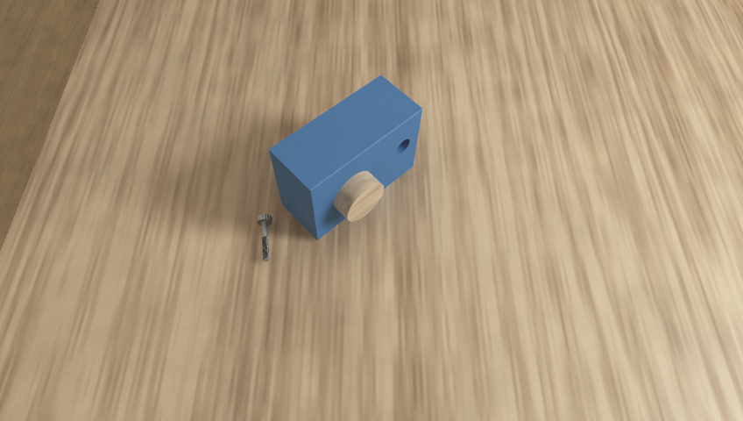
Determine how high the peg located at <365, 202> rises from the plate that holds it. 1.2cm
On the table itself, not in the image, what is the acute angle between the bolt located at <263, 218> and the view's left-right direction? 82°
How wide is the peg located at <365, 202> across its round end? 3.0cm
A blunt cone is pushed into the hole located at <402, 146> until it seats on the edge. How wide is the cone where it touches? 1.2cm
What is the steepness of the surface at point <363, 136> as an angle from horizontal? 0°
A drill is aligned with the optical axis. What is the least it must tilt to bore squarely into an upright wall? 60°
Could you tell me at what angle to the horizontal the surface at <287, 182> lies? 90°
